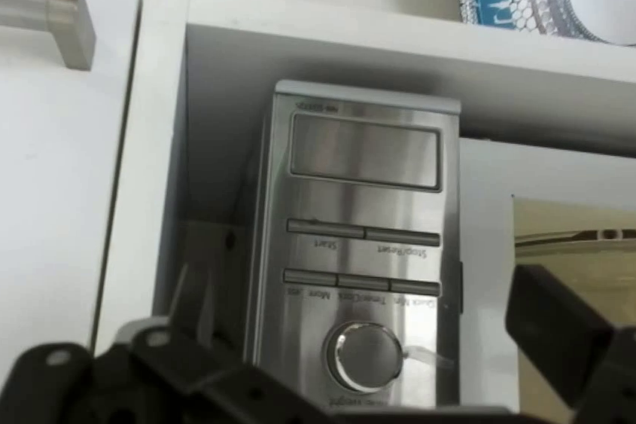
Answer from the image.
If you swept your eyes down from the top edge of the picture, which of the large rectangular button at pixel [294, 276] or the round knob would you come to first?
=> The large rectangular button.
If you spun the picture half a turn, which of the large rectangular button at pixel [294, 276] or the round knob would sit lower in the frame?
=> The large rectangular button.
